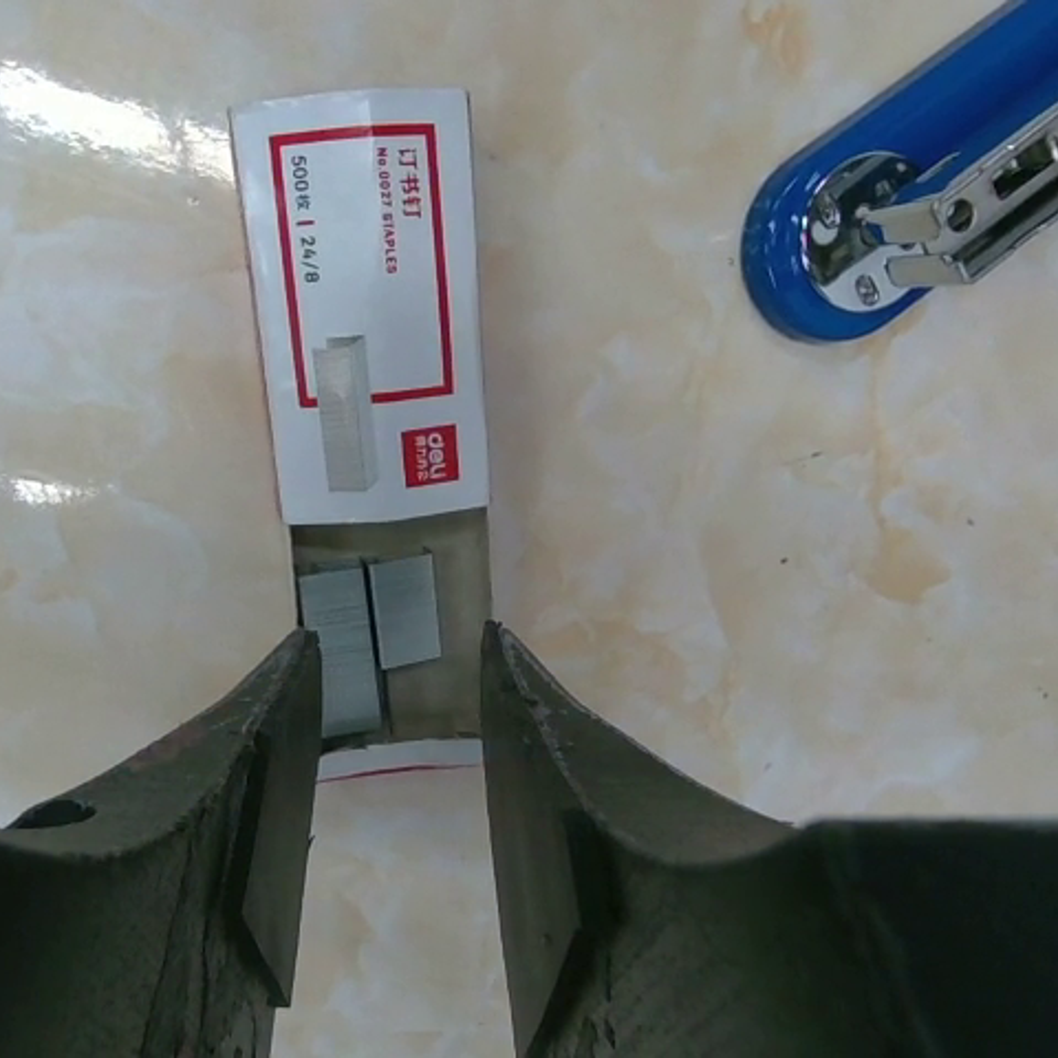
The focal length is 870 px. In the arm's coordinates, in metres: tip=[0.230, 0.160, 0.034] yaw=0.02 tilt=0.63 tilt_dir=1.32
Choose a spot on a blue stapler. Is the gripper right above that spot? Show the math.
Blue stapler: pixel (904, 203)
Where the gripper would land: (386, 620)
Offset right in the image ≈ 0.083 m
Offset up in the image ≈ 0.074 m
Image right, in the arm's axes = (cos(yaw), sin(yaw)) = (cos(0.02), sin(0.02)) = (1.000, 0.020)
Image up, in the arm's axes = (-sin(yaw), cos(yaw)) = (-0.020, 1.000)
Move = offset right × image right + offset up × image up = 0.083 × (1.000, 0.020) + 0.074 × (-0.020, 1.000) = (0.082, 0.076) m
Goal = tip + move = (0.230, 0.160) + (0.082, 0.076) = (0.312, 0.236) m
Distance to move = √(0.082² + 0.076²) = 0.112 m
Lined up (within 0.02 m)? 0.112 ≥ 0.02, so no
